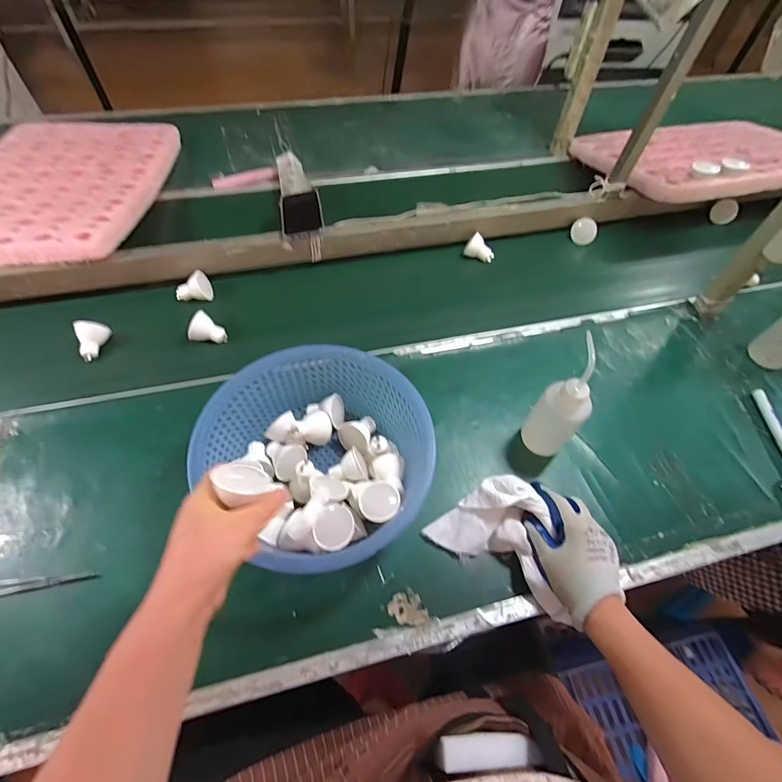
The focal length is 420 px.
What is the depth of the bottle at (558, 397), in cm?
54.4
